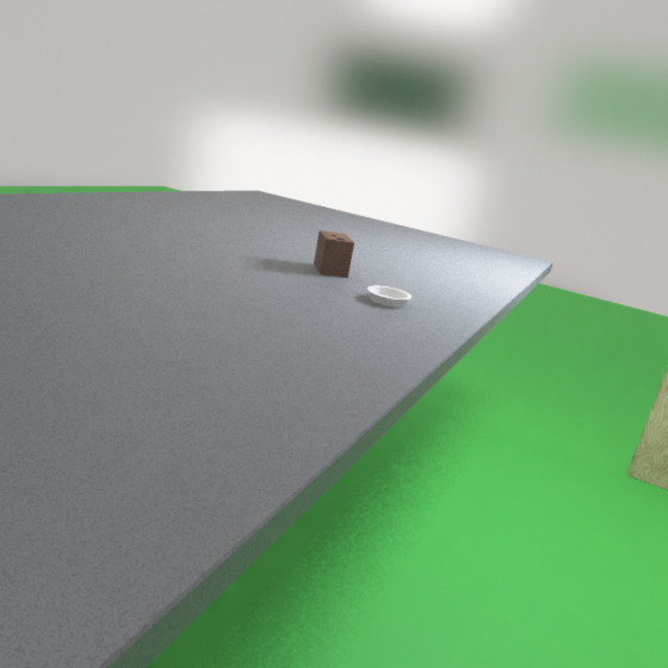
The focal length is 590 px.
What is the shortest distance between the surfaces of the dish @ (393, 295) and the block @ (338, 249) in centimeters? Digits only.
9.4
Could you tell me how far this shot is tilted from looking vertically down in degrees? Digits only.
71
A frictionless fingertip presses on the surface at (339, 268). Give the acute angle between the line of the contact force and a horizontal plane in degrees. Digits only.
0
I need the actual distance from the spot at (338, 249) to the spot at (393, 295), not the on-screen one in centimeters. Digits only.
13.8
